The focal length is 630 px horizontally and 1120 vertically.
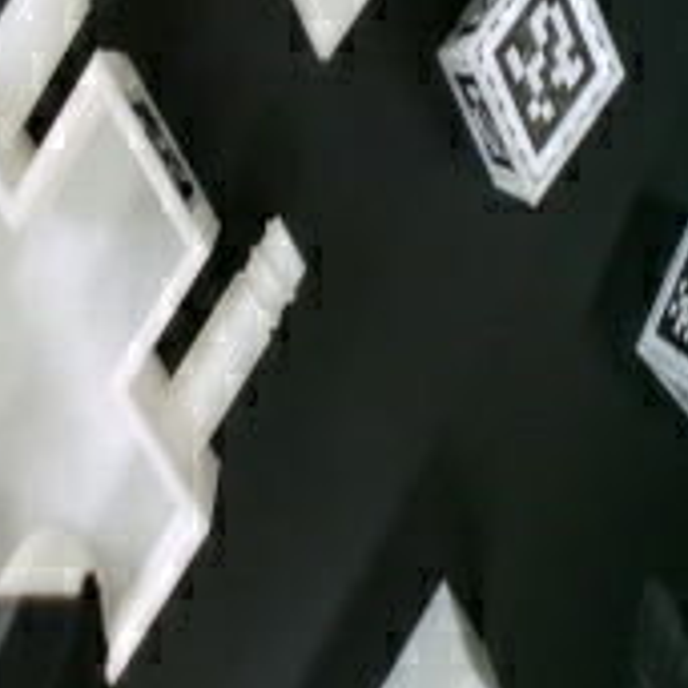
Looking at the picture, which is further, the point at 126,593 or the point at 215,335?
the point at 126,593

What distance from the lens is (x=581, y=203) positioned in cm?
20.2

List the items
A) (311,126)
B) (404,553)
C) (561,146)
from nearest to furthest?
(561,146), (311,126), (404,553)

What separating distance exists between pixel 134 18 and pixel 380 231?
3.19 inches

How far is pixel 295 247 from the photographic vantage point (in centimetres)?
19.6

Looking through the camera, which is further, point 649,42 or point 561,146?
point 649,42

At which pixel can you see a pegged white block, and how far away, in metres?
(34,263), 0.186 metres

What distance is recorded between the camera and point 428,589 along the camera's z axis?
0.707 ft

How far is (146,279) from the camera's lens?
7.49 inches

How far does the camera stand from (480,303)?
0.204 meters

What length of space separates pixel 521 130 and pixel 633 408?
0.264 feet

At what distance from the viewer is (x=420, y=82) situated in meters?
0.192

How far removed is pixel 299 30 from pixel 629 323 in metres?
0.119

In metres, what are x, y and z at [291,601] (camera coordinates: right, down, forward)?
(-0.017, 0.048, 0.211)

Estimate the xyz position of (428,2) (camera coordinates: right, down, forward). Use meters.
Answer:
(0.025, -0.058, 0.189)

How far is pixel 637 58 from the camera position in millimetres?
198

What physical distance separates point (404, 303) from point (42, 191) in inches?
4.18

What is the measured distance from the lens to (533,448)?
0.212 meters
